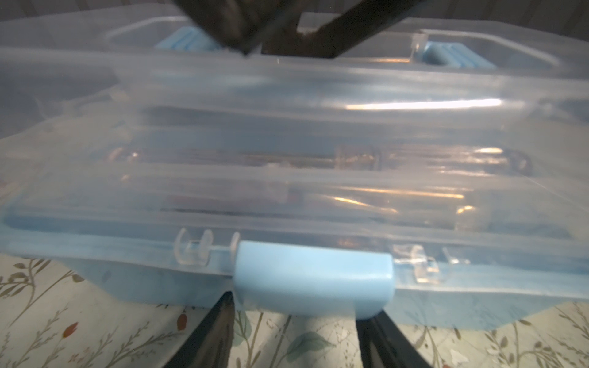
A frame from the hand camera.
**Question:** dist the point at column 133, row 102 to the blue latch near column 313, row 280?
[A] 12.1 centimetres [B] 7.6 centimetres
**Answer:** B

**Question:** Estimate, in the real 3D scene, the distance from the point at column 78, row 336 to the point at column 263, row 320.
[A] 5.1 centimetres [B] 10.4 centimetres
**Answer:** B

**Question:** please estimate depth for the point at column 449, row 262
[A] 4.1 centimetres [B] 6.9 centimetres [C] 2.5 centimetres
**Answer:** B

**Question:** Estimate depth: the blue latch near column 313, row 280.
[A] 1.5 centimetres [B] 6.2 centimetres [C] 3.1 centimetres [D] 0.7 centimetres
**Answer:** B

